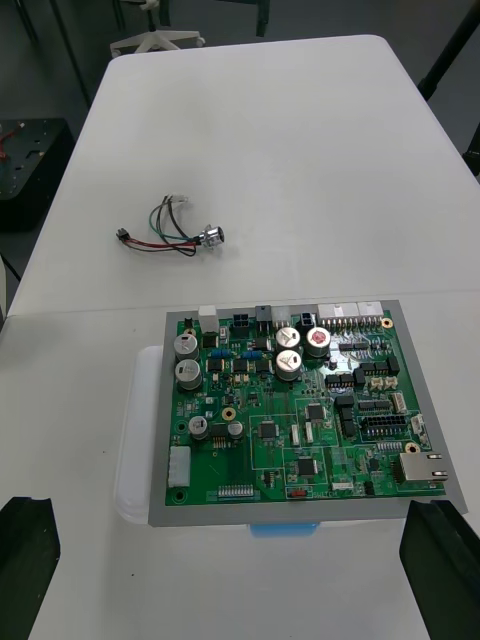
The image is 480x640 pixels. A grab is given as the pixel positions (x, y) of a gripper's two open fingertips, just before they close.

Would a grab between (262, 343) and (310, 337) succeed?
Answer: No

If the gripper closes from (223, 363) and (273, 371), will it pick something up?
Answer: No

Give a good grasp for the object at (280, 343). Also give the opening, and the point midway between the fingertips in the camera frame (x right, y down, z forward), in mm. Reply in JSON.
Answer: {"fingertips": [[284, 402], [286, 317]], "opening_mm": 73, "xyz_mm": [38, 27, 296]}

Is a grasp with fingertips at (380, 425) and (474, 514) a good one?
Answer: No

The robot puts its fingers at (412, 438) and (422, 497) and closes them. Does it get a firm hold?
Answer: Yes

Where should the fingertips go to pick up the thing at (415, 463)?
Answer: [[371, 480], [476, 453]]

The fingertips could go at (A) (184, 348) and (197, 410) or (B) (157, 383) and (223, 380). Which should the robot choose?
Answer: B

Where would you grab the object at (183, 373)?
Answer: [[155, 396], [223, 363]]

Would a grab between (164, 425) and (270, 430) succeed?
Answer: Yes

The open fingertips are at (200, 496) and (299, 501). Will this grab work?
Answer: No

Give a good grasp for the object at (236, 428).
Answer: [[213, 457], [218, 407]]

